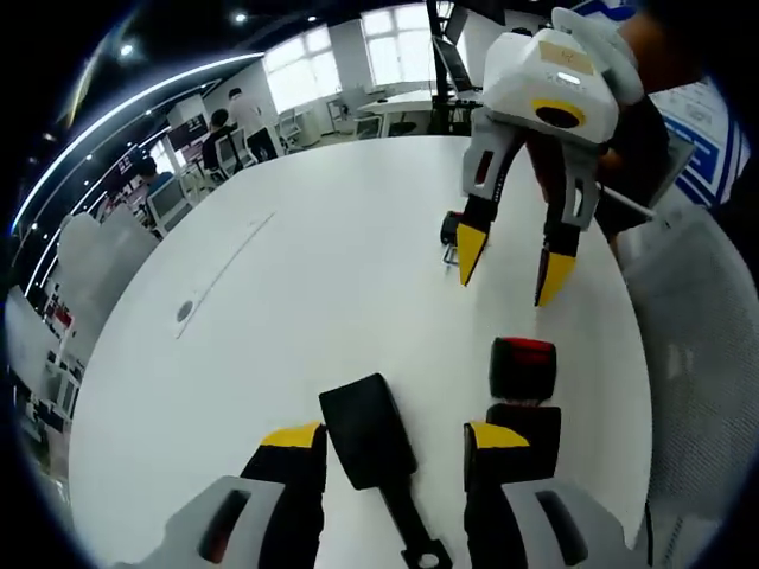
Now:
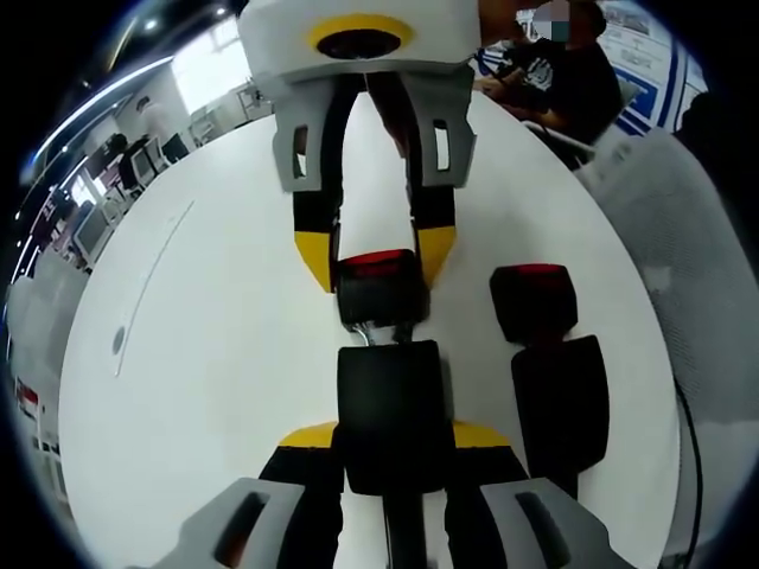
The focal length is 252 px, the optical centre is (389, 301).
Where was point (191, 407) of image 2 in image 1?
[241, 381]
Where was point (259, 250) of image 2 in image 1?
[325, 277]
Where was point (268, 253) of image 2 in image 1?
[333, 281]
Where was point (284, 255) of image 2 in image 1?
[344, 287]
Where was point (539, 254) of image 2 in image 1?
[549, 328]
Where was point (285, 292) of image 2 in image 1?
[339, 317]
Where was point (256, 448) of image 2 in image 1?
[285, 423]
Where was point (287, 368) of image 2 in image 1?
[327, 373]
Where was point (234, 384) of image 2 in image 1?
[282, 374]
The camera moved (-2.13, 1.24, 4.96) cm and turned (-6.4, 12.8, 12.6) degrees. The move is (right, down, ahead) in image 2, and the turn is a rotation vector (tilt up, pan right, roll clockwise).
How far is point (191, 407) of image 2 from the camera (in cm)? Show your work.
Same point in image 1: (241, 381)
Lens distortion: too large to triangulate
Estimated depth ~ 13.5 cm
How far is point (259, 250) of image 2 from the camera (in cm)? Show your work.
Same point in image 1: (325, 277)
Lens distortion: too large to triangulate
Estimated depth ~ 20.2 cm
